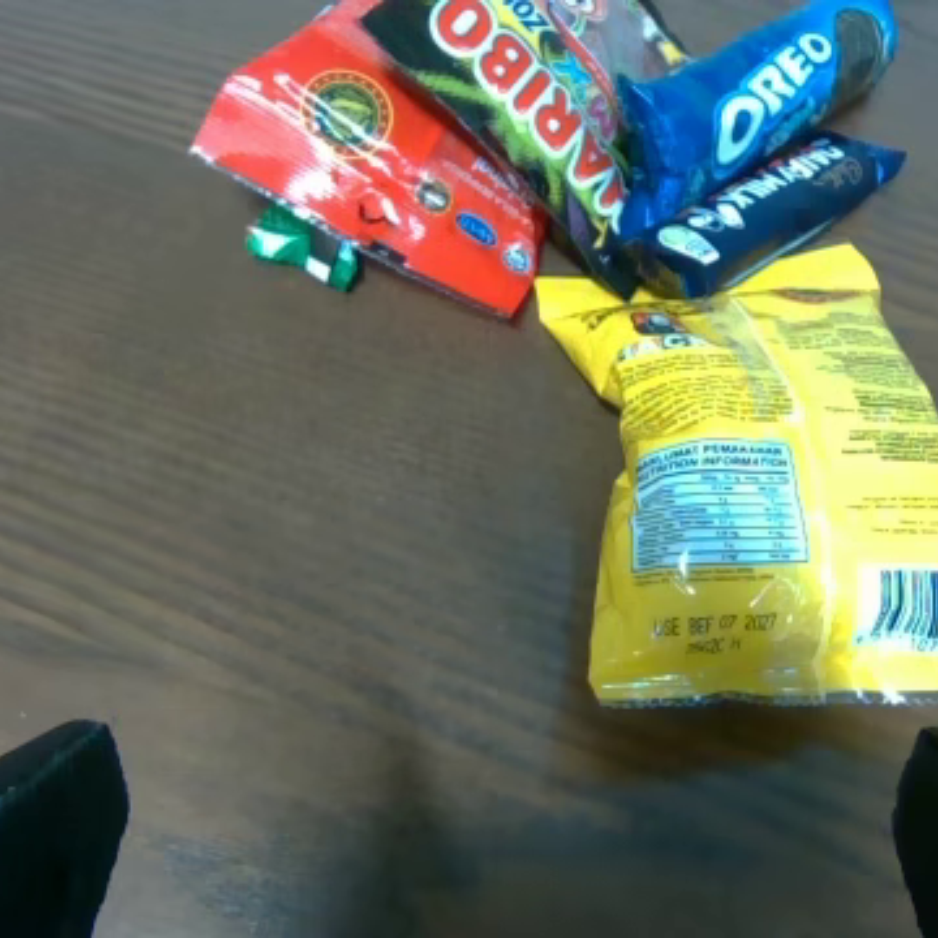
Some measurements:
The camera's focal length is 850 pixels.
Farther from the gripper's fingertips: the dark blue packet seen at (754, 222) or the yellow packet seen at (801, 584)? -> the dark blue packet
Tell me: left or right, which way does the red snack packet seen at (321, 131) have to move in this photo to be in line with the gripper? -> right
Does moving the gripper forward 10 cm result in the fingertips passing the red snack packet seen at (321, 131)? Write 1 for yes and 0 for no. -> 0
To reach the red snack packet seen at (321, 131) in this image, which way should the yellow packet seen at (801, 584) go vertically? -> up
